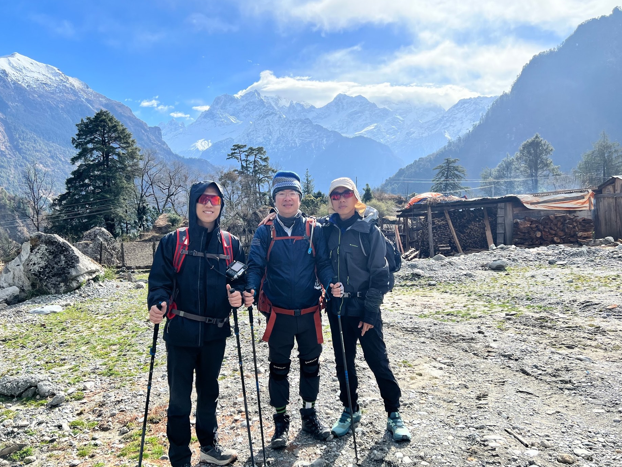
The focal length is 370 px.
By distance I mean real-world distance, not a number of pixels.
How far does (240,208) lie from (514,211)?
31.0 metres

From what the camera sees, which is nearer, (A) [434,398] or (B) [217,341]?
(B) [217,341]

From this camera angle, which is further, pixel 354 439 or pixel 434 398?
pixel 434 398

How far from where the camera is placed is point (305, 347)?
11.2 ft

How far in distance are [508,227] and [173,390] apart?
19.5 m

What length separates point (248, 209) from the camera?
3971 centimetres

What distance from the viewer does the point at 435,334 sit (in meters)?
6.53

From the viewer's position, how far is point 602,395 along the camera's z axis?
3906mm

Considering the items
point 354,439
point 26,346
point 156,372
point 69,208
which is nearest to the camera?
point 354,439

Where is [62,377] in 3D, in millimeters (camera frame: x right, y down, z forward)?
(-3515, 2032, 5249)

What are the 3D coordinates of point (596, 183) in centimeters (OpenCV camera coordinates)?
(4345, -767, 5645)

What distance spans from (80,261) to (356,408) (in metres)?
11.3

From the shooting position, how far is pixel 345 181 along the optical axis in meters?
3.64

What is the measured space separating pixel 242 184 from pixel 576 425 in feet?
168

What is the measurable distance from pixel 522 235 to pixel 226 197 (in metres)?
18.9

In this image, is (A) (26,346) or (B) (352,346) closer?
(B) (352,346)

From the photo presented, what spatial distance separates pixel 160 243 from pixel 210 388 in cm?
129

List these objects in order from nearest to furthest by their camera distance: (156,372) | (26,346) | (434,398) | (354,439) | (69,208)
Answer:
(354,439) < (434,398) < (156,372) < (26,346) < (69,208)

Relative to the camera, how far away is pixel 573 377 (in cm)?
438

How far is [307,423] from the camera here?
3511 millimetres

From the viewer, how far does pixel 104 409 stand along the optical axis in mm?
4257

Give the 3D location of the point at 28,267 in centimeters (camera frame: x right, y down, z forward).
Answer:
(-848, 102, 1114)

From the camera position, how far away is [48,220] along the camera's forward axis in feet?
105
